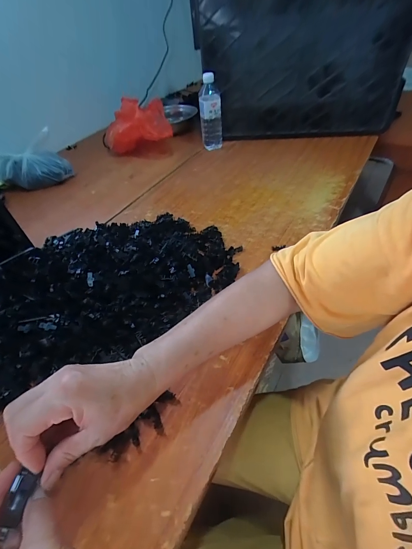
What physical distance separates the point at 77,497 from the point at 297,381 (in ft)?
2.619

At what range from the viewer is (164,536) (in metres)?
0.299

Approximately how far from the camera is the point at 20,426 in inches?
8.61

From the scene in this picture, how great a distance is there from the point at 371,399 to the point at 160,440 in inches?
10.15

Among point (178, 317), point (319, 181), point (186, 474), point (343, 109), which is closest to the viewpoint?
point (186, 474)

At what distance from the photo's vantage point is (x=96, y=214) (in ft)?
2.590

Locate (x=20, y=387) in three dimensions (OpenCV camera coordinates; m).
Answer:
(-0.274, 0.167, 0.409)

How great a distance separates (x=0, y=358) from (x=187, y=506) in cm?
33.8

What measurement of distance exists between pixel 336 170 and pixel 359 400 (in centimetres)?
72.9

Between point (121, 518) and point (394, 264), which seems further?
point (121, 518)

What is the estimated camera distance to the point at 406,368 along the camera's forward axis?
235 millimetres

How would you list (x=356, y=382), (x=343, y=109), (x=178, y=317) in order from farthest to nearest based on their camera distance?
(x=343, y=109) > (x=178, y=317) > (x=356, y=382)

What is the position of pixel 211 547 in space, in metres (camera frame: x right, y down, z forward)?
(0.009, 0.400, 0.405)

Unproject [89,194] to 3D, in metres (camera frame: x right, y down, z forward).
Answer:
(-0.350, -0.242, 0.830)

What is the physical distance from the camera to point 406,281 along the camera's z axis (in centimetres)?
23.3

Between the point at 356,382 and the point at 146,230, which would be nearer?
the point at 356,382

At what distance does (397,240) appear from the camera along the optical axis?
23.4 cm

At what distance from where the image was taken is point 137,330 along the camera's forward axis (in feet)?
1.471

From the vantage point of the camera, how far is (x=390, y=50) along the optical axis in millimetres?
787

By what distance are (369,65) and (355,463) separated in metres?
1.083

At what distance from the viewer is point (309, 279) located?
305mm

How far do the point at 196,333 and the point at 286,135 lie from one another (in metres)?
0.944

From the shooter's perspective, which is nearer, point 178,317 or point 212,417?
point 212,417
